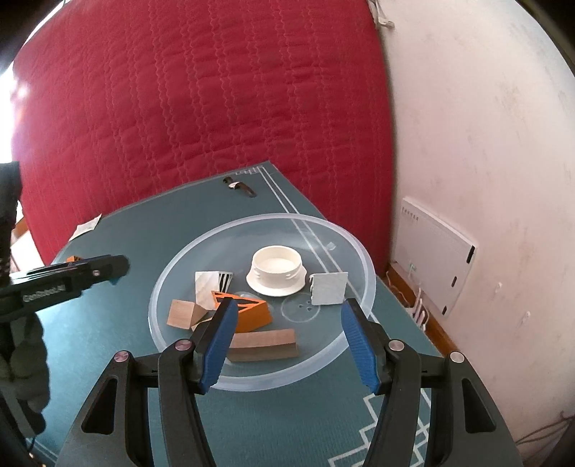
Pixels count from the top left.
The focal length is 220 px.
Prompt: quick q: the orange wedge at [253, 313] farther from cam than the bowl at [363, 252]? Write 1 for yes and 0 for no.
Response: 0

Prompt: What's the camera depth reading for the small wooden block at [182, 313] (cm)? Digits only.
Response: 19.0

Prompt: Determine the distance from the brown wooden bar at [264, 345] to the white round lid at [277, 269]. I need it in cm. Digits only.
Response: 8.1

Prompt: How far does the white round lid at [277, 269] lie from the point of view of this shot (cm)? Digits only.
Response: 21.9

